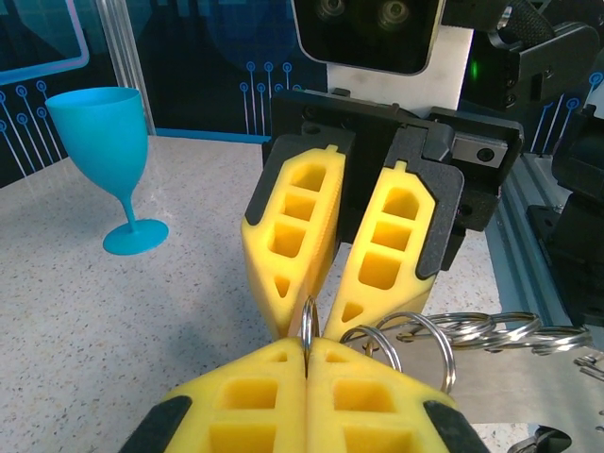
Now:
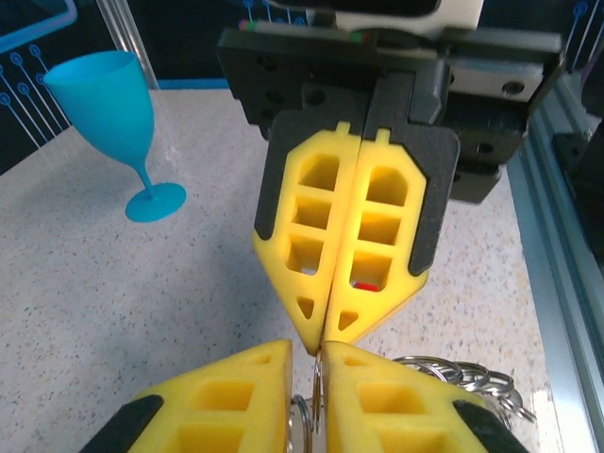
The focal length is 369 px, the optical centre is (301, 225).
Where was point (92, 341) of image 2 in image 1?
[41, 373]
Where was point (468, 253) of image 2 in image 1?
[448, 309]
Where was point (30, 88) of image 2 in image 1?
[29, 119]
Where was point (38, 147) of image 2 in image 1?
[24, 176]
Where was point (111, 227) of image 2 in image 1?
[85, 257]
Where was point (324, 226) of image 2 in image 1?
[307, 219]
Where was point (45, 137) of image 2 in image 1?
[34, 167]
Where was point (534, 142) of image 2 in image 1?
[510, 213]
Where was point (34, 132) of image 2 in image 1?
[24, 161]
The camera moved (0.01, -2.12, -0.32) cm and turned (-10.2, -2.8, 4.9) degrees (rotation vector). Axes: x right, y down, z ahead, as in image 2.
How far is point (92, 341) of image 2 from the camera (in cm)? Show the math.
Same point in image 1: (41, 373)
Lens distortion: small
Corrected for the turn = (41, 373) rotated by (10.2, 2.8, -4.9) degrees = (90, 317)
Parallax in y = 317 - 341 = -24 px
Pixels from centre = 317 - 225 = 92 px
Depth = (focal length * move down - pixels from centre * move ahead) / parallax = (369 * (-2.12) - 92 * (-0.32)) / (-24) = (-782.28 - (-29.44)) / (-24) = -752.84 / (-24) = 31.4 cm
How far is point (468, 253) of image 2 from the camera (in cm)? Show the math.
Same point in image 1: (448, 309)
Lens distortion: small
Corrected for the turn = (448, 309) rotated by (10.2, 2.8, -4.9) degrees = (470, 230)
Parallax in y = 230 - 253 = -23 px
Pixels from centre = 230 - 225 = 5 px
Depth = (focal length * move down - pixels from centre * move ahead) / parallax = (369 * (-2.12) - 5 * (-0.32)) / (-23) = (-782.28 - (-1.6)) / (-23) = -780.68 / (-23) = 33.9 cm
